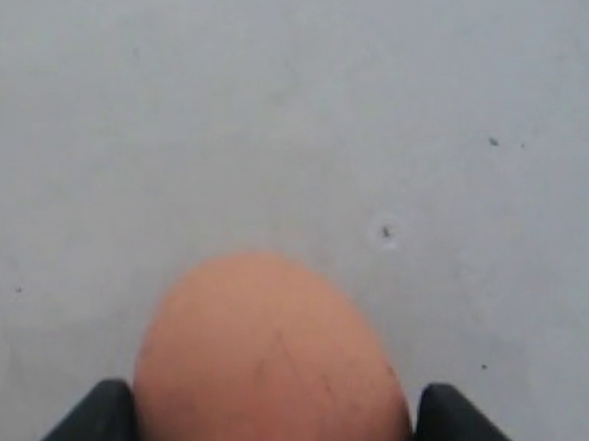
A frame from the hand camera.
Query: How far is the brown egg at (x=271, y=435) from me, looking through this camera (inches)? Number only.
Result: 4.1
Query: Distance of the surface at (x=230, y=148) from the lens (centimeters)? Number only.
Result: 14.7
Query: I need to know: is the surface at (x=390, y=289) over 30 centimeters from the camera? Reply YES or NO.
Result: NO.
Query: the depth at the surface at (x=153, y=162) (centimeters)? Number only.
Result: 14.7
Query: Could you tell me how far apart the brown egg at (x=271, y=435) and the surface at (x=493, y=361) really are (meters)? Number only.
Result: 0.062
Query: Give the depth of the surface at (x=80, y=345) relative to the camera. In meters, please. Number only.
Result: 0.148
